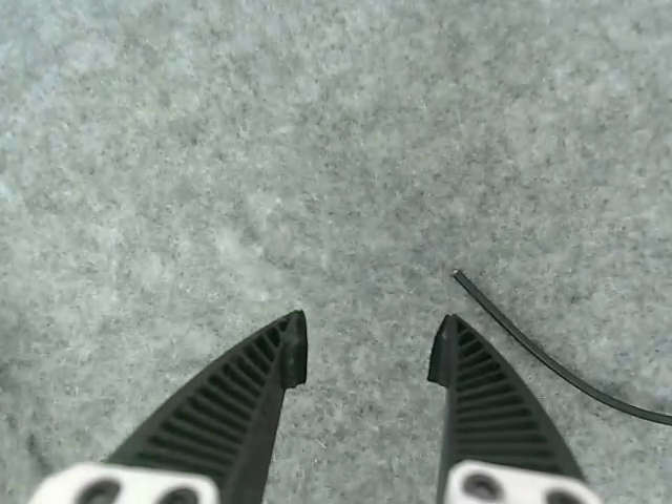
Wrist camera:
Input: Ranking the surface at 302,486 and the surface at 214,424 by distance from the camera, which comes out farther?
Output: the surface at 302,486
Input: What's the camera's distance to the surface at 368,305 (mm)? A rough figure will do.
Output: about 178 millimetres
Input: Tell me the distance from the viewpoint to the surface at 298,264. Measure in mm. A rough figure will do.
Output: about 179 millimetres
